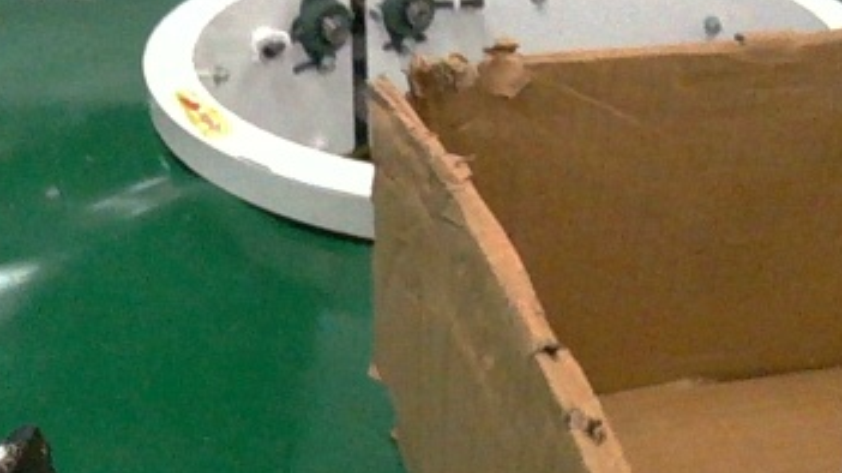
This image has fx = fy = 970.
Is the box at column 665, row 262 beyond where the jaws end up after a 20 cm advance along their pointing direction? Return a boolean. True
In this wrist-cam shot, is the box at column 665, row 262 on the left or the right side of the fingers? Right.
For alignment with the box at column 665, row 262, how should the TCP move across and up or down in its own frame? 12.9 cm to the right; 17.1 cm down.
